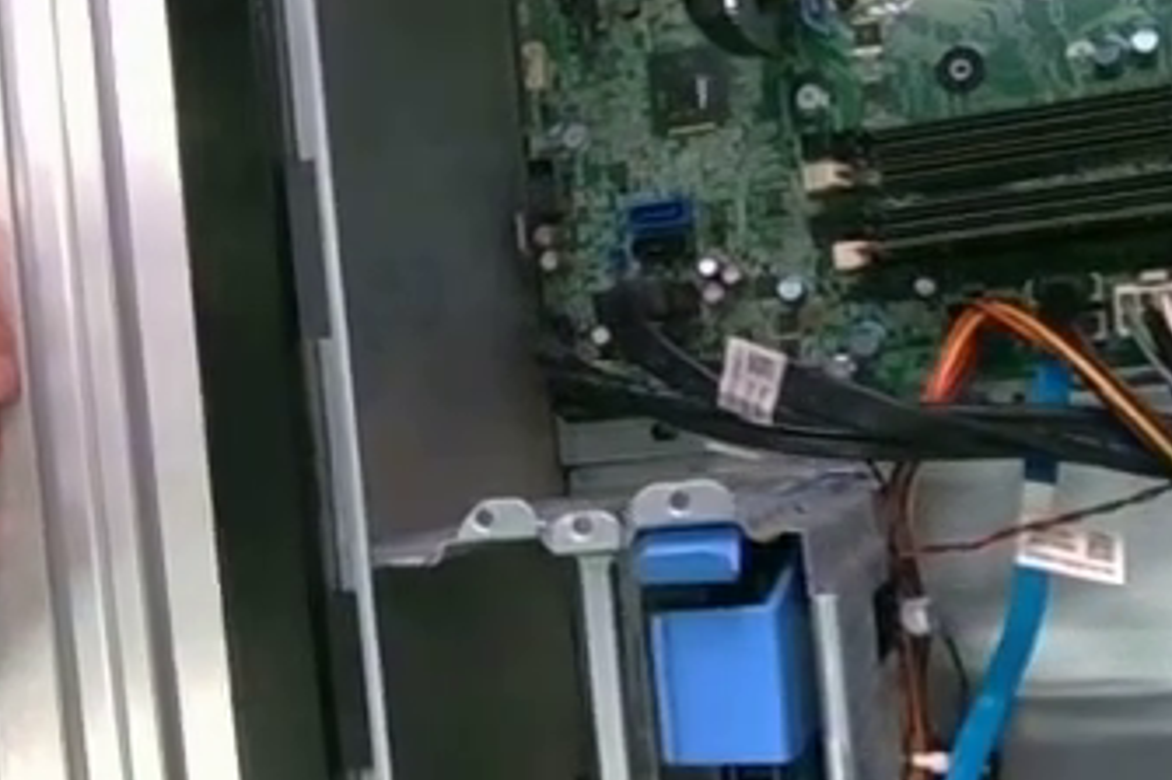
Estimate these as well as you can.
Prompt: is the blue carrier bracket at [725, 596] thinner than 0.51 inches across
Response: No

Prompt: For my depth test, please say which of the blue carrier bracket at [725, 596] and the green motherboard is the farther object. Answer in a sentence.
Response: Of the blue carrier bracket at [725, 596] and the green motherboard, the more remote from the camera is the green motherboard.

Prompt: How far off is the green motherboard at [904, 8] from the blue carrier bracket at [725, 596], in inches? Answer in a sentence.
Response: The distance of the blue carrier bracket at [725, 596] from the green motherboard at [904, 8] is about 7.5 inches.

Prompt: What is the longest dimension of the blue carrier bracket at [725, 596], in inches? Answer in a sentence.
Response: The longest visible dimension of the blue carrier bracket at [725, 596] is 1.6 inches.

